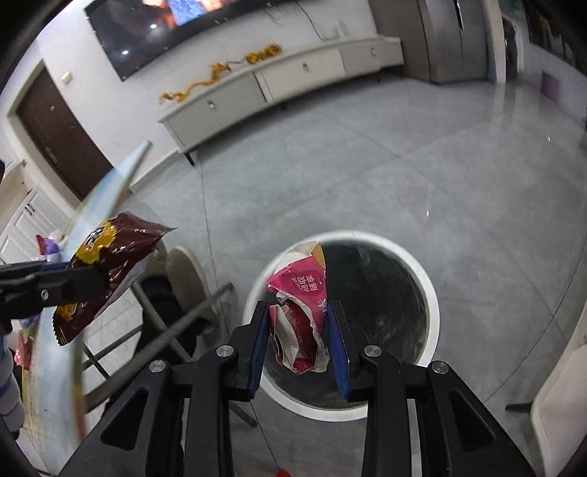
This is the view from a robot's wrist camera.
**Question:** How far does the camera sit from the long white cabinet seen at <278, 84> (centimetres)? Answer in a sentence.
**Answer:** The long white cabinet seen at <278, 84> sits 112.9 centimetres from the camera.

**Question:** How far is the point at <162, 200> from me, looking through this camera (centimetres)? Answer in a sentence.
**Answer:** Seen from the camera, the point at <162, 200> lies at a depth of 119.1 centimetres.

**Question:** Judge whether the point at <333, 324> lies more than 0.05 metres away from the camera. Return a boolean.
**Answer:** true

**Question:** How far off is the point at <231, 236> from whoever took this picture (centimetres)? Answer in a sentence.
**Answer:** The point at <231, 236> is at a depth of 78.6 centimetres.

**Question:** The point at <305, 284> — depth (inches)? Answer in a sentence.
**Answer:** The distance from the camera to the point at <305, 284> is 4.7 inches.

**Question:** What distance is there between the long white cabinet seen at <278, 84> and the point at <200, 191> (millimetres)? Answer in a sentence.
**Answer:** A straight line from the long white cabinet seen at <278, 84> to the point at <200, 191> would be 821 millimetres long.

